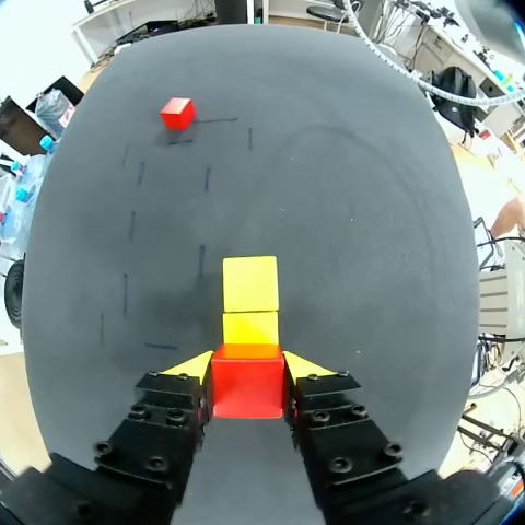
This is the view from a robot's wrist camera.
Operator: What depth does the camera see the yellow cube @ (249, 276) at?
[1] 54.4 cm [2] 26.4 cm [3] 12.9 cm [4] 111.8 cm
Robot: [3] 12.9 cm
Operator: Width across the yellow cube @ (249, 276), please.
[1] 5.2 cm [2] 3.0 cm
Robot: [2] 3.0 cm
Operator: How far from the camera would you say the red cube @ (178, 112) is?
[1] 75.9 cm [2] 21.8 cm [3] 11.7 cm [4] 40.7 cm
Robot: [2] 21.8 cm
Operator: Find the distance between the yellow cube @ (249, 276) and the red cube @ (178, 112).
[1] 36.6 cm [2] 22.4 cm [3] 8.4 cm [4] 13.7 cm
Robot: [2] 22.4 cm
